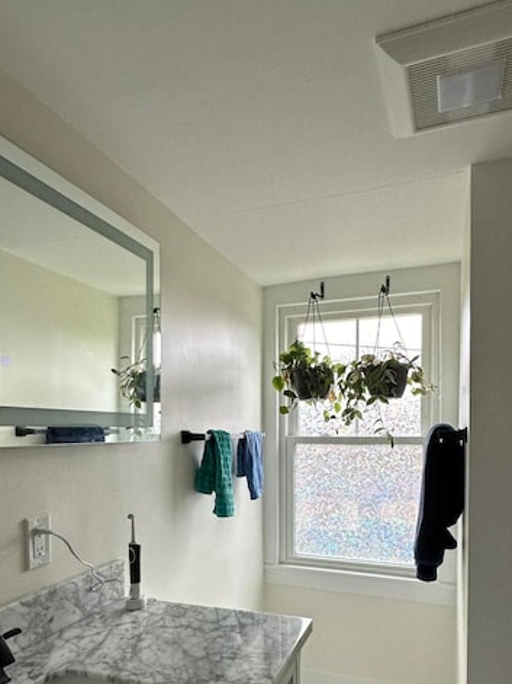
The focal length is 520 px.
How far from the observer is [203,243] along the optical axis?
2.33 m

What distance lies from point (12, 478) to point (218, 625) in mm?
641

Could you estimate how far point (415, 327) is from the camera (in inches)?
110

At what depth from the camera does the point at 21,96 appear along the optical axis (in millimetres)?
1374

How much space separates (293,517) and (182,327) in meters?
1.41

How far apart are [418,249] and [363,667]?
2.11 meters

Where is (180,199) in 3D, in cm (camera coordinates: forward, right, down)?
(196, -27, -47)

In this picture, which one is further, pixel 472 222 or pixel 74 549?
pixel 472 222

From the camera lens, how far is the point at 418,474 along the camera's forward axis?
103 inches

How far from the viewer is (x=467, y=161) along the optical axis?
1753 millimetres

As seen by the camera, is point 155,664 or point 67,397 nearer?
point 155,664

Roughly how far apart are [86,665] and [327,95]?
1.46 m

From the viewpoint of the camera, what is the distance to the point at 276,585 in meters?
2.72

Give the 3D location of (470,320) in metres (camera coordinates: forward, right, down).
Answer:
(1.72, 0.68, -0.05)

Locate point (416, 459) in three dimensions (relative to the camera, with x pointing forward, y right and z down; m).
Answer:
(2.65, 0.84, 0.63)

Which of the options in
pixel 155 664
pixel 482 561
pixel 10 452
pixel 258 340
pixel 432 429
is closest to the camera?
pixel 155 664

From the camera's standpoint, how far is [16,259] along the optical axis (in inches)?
49.9

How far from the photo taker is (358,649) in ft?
8.17

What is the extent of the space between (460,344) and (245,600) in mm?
1646

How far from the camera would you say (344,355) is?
2905mm

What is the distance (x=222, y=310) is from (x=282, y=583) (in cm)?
153

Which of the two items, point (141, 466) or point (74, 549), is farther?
point (141, 466)

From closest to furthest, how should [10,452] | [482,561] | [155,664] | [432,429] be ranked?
[155,664]
[10,452]
[482,561]
[432,429]
